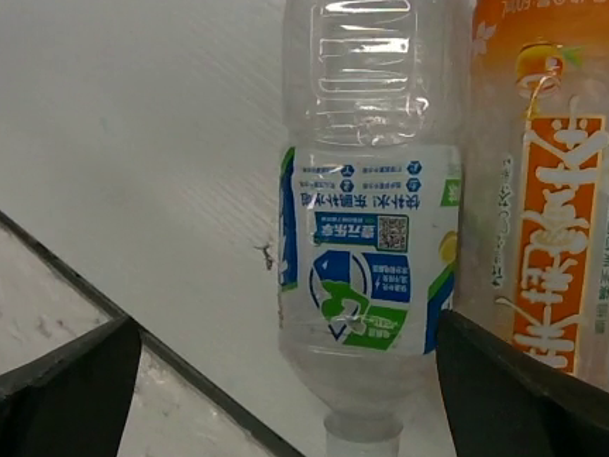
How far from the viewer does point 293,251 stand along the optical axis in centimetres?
19.4

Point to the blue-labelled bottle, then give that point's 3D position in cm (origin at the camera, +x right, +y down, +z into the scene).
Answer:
(367, 195), at (2.0, -1.1, 18.3)

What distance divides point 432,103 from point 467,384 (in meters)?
0.098

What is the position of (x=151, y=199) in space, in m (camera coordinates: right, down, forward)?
(-0.075, -0.014, 0.274)

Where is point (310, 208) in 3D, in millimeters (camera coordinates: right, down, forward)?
(2, -7, 188)

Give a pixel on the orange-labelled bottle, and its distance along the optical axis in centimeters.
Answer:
(571,153), 17.0 centimeters

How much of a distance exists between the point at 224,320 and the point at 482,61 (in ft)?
0.539

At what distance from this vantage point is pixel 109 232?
0.282 metres

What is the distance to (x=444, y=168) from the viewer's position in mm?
181

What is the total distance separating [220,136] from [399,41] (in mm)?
105

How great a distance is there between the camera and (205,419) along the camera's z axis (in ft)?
0.915

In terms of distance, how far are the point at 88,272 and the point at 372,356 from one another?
0.170 m

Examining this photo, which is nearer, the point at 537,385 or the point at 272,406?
the point at 537,385

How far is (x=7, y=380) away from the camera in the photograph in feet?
0.324

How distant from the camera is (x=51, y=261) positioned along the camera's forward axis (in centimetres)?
29.6

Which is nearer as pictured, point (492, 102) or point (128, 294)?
point (492, 102)

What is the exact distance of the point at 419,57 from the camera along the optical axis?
7.22 inches

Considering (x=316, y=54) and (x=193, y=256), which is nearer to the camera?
(x=316, y=54)

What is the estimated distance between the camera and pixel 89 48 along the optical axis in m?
0.273
